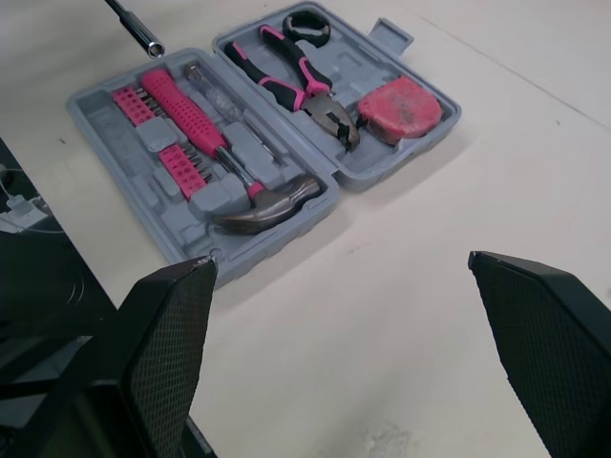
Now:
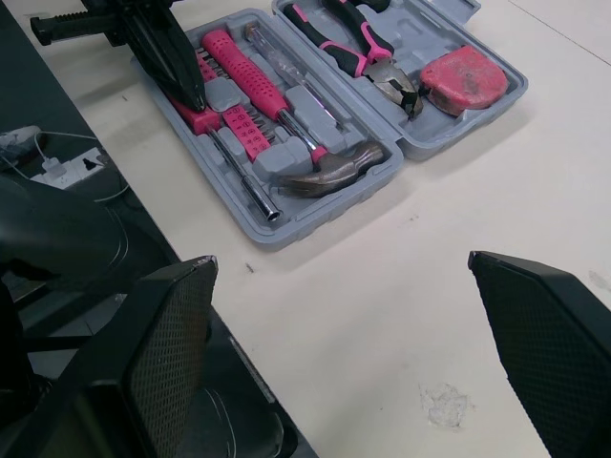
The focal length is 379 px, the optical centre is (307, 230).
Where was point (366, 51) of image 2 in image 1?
[304, 85]
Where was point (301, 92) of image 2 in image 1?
[238, 128]
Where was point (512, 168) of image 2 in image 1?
[450, 194]
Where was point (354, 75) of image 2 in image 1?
[292, 110]
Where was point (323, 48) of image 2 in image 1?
[261, 84]
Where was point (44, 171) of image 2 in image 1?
[9, 209]
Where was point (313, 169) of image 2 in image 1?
[250, 206]
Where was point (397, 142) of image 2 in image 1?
[333, 175]
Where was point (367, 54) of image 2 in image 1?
[305, 89]
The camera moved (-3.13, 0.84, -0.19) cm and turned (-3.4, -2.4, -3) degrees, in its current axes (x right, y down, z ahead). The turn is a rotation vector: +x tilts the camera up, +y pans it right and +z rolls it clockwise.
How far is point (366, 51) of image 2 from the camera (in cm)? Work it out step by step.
In image 1: (304, 85)
Lens distortion: small
Corrected for the turn = (304, 85) rotated by (3.4, 2.4, 3) degrees = (328, 59)
Shift in x = 328 - 366 = -38 px
Pixels from centre = 328 - 307 = 21 px
Depth = (focal length * move right - pixels from centre * move ahead) / shift = (379 * (-3.13) - 21 * (-0.19)) / (-38) = (-1186.27 - (-3.99)) / (-38) = -1182.28 / (-38) = 31.1 cm
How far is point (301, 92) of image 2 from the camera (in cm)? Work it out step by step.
In image 1: (238, 128)
Lens distortion: small
Corrected for the turn = (238, 128) rotated by (3.4, 2.4, 3) degrees = (259, 101)
Shift in x = 259 - 301 = -42 px
Pixels from centre = 259 - 307 = -48 px
Depth = (focal length * move right - pixels from centre * move ahead) / shift = (379 * (-3.13) - (-48) * (-0.19)) / (-42) = (-1186.27 - 9.12) / (-42) = -1195.39 / (-42) = 28.5 cm
